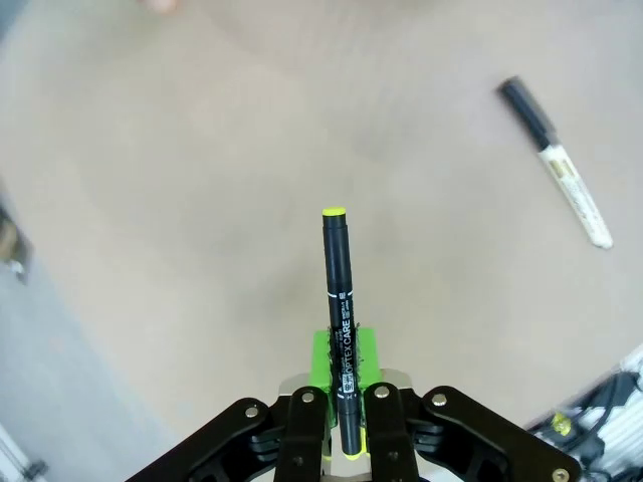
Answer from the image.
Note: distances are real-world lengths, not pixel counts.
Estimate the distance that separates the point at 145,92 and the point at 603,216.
Approx. 0.351 metres.
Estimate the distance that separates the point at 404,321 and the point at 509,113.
Approx. 0.164 metres.
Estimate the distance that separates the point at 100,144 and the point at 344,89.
Approx. 0.194 metres.
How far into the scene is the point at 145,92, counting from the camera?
Approx. 0.224 metres.
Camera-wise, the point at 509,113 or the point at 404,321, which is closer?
The point at 509,113.
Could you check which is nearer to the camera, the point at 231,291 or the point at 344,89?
The point at 344,89.
